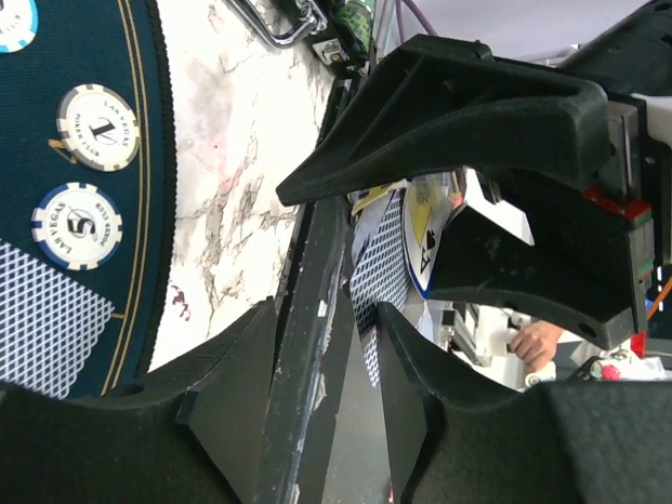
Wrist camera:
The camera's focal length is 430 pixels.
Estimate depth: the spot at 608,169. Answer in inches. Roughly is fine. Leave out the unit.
5

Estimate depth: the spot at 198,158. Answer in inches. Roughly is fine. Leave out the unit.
11

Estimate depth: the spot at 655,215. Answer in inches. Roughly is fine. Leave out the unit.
5

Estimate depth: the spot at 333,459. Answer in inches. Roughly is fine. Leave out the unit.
17

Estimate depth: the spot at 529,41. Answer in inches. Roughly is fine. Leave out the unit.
26

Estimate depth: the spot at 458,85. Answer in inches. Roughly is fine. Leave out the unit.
6

